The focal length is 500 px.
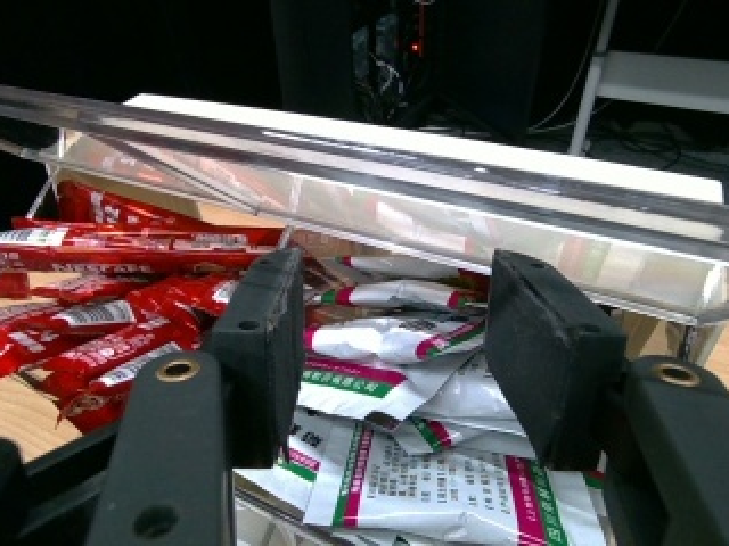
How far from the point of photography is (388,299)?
0.183 metres

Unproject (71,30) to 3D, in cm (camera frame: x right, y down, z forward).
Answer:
(-57.5, -47.7, 95.6)

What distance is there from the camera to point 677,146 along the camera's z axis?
181.5cm

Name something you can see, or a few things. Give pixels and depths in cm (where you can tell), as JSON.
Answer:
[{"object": "white sachets", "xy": [411, 342], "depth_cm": 15.4}, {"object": "raised clear lid", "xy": [445, 171]}]

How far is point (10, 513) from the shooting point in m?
0.054

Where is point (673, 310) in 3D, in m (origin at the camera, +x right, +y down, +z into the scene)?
(0.085, 0.010, 0.137)

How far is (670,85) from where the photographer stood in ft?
5.020

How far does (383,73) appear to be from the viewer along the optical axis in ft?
6.097

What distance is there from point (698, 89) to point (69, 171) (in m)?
1.790

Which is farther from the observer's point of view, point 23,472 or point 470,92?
point 470,92

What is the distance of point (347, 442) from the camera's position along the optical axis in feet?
0.546

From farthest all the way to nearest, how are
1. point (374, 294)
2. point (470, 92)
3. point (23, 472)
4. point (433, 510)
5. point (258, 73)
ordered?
point (470, 92) > point (258, 73) > point (374, 294) > point (433, 510) > point (23, 472)

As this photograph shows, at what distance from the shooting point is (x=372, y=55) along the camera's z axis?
5.906 ft

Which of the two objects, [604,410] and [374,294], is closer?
[604,410]

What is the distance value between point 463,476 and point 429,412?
0.022m

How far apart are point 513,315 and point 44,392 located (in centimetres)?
16.7

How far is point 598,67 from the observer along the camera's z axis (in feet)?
5.093

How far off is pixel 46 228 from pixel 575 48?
6.296 feet
